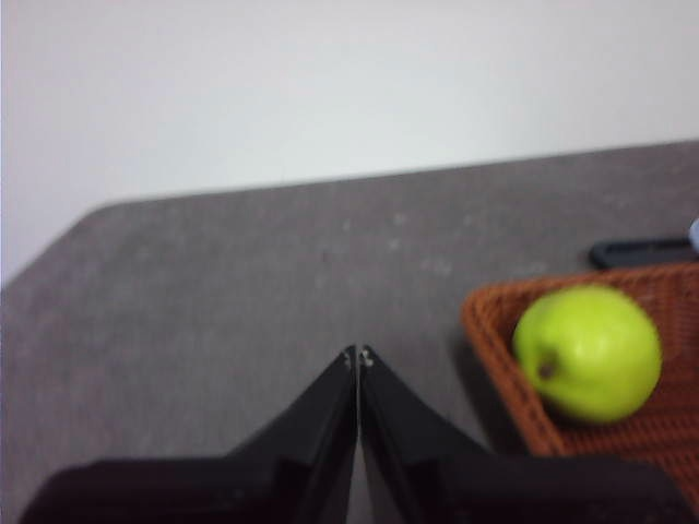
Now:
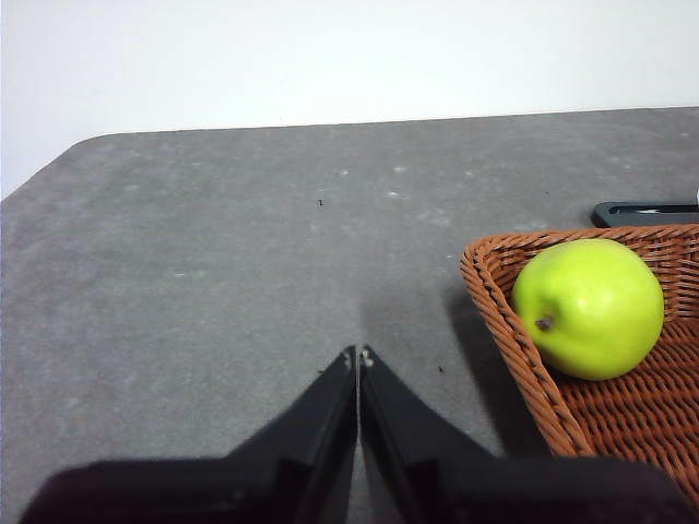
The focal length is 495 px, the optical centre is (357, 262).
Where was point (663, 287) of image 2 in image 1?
[660, 328]
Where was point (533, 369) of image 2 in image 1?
[535, 417]
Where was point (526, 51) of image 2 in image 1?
[515, 101]
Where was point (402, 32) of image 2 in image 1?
[395, 90]
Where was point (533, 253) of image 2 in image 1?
[530, 301]
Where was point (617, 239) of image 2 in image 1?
[612, 283]
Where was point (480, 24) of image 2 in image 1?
[468, 79]
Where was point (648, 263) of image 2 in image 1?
[644, 305]
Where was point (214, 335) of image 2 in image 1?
[226, 395]
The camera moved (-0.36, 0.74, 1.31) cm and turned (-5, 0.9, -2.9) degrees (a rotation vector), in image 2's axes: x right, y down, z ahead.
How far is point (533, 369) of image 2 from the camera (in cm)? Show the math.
In image 1: (535, 417)
Lens distortion: small
Corrected for the turn = (535, 417) rotated by (5, -0.9, 2.9) degrees = (515, 378)
Shift in x = 515 − 533 = -18 px
Pixels from centre = 515 − 357 = 158 px
Depth = (focal length × move right − pixels from centre × move ahead) ÷ shift = (495 × (-0.36) − 158 × 1.31) ÷ (-18) = (-178.2 − 206.98) ÷ (-18) = -385.18 ÷ (-18) = 21.4 cm
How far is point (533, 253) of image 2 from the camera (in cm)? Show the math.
In image 1: (530, 301)
Lens distortion: small
Corrected for the turn = (530, 301) rotated by (5, -0.9, 2.9) degrees = (520, 266)
Shift in x = 520 − 533 = -13 px
Pixels from centre = 520 − 357 = 163 px
Depth = (focal length × move right − pixels from centre × move ahead) ÷ shift = (495 × (-0.36) − 163 × 1.31) ÷ (-13) = (-178.2 − 213.53) ÷ (-13) = -391.73 ÷ (-13) = 30.1 cm
